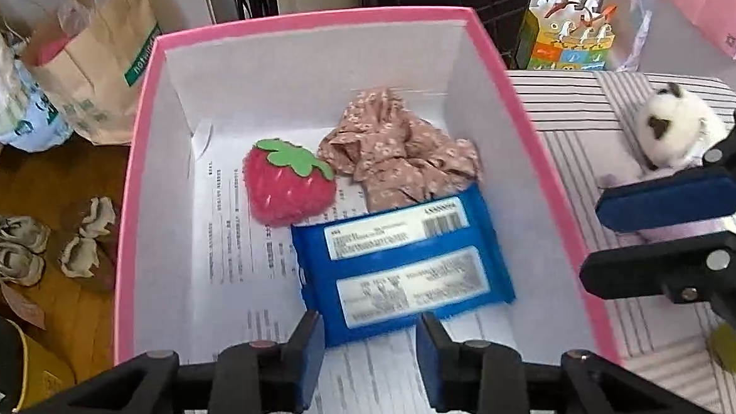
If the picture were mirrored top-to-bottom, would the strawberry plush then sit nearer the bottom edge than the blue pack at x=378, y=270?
yes

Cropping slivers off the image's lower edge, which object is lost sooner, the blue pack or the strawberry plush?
the blue pack

